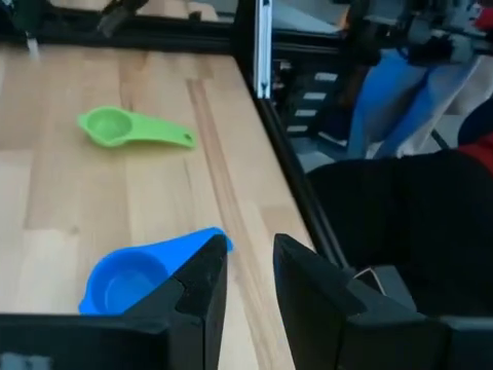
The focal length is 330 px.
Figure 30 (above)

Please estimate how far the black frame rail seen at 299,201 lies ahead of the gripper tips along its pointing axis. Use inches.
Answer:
10.7
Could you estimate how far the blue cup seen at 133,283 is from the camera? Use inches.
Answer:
11.4
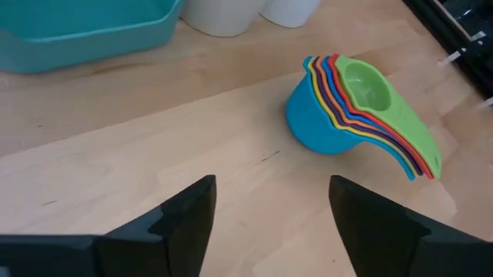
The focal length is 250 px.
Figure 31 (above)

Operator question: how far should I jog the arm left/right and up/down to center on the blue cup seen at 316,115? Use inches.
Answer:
1.8 right; 0.1 up
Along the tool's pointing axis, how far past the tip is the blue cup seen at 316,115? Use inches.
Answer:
4.3
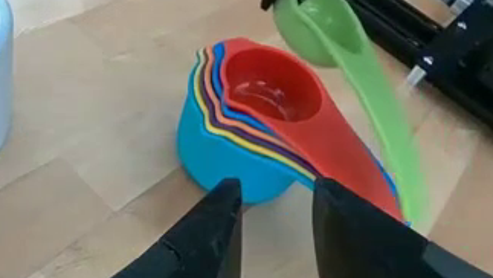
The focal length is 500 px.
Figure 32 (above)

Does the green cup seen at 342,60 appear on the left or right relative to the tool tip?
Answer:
right
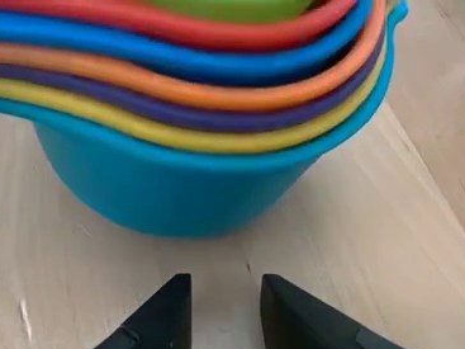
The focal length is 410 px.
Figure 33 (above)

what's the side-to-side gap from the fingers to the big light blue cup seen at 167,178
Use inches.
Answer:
0.6 left
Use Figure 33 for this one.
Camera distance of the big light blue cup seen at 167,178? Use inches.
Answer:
3.2
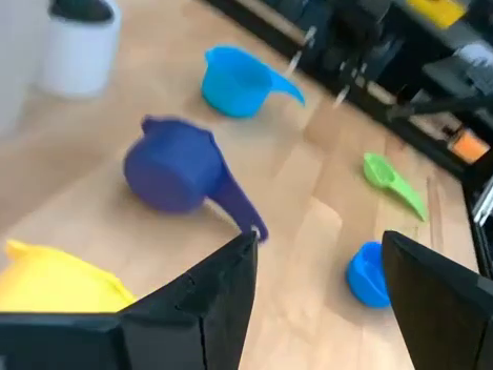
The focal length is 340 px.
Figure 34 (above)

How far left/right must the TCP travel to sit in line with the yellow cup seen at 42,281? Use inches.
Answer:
4.8 left
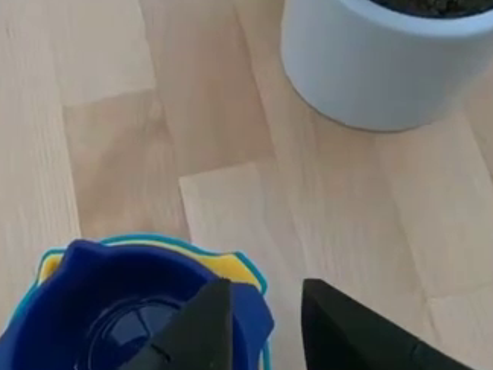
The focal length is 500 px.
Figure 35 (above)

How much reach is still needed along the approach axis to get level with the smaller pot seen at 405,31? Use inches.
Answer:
3.3
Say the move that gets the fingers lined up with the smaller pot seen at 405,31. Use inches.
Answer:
2.1 right; 2.3 up
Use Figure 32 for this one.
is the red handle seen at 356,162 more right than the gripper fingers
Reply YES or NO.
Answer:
YES
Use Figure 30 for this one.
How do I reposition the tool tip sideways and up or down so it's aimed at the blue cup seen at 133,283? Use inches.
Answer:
3.3 left; 4.8 down
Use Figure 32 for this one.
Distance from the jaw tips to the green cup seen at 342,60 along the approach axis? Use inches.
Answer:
4.6
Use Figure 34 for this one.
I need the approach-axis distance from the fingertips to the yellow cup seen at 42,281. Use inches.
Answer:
1.3
